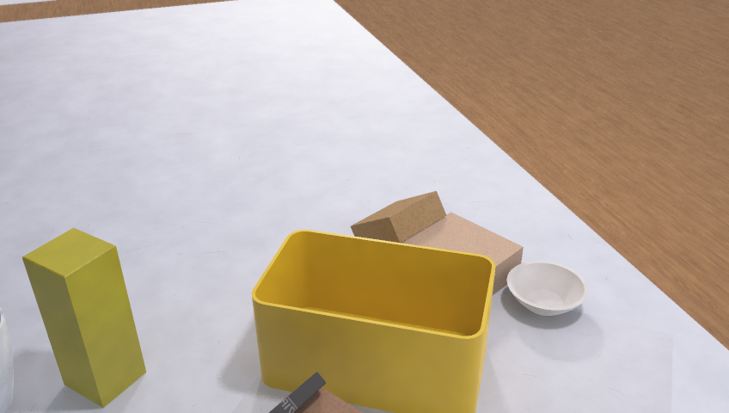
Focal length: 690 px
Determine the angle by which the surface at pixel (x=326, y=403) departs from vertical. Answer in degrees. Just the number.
90
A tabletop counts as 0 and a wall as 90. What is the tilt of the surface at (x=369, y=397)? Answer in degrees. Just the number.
90
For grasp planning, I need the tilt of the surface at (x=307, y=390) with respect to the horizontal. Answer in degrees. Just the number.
35
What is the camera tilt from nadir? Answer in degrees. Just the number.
58
